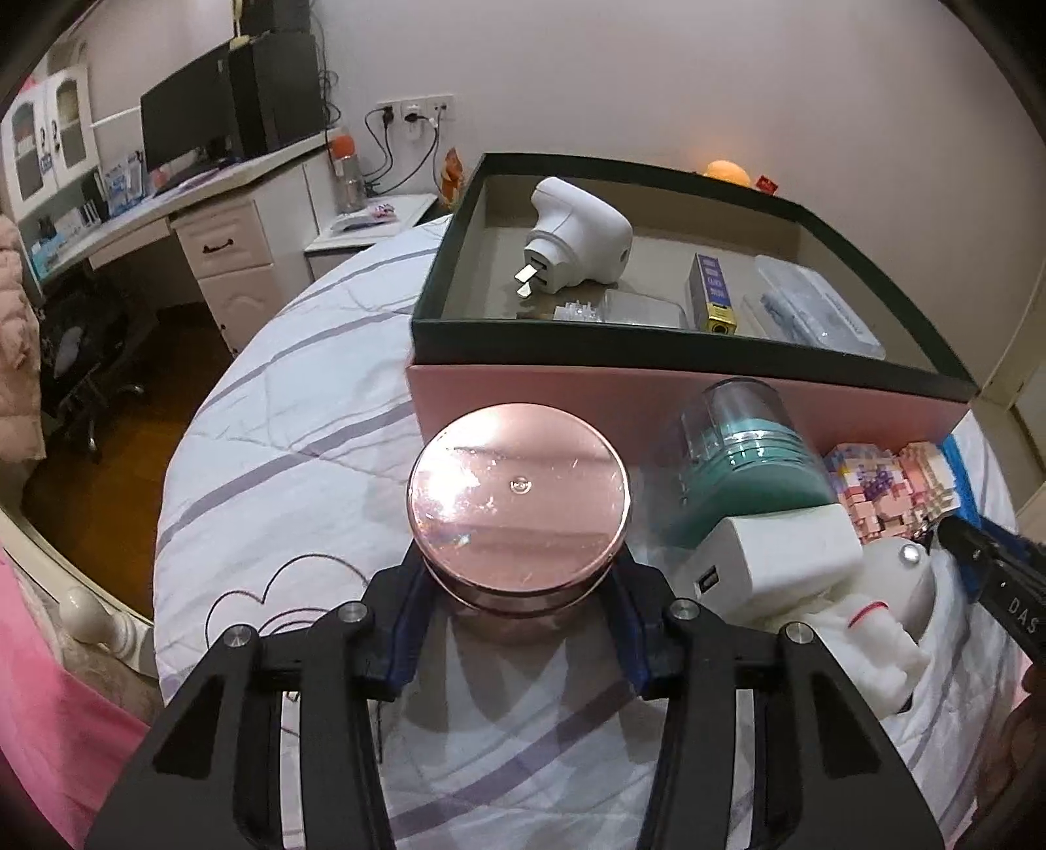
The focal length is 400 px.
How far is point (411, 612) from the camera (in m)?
0.08
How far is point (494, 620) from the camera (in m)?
0.09
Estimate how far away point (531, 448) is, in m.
0.09
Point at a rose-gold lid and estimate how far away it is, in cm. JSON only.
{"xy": [517, 494], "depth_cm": 8.1}
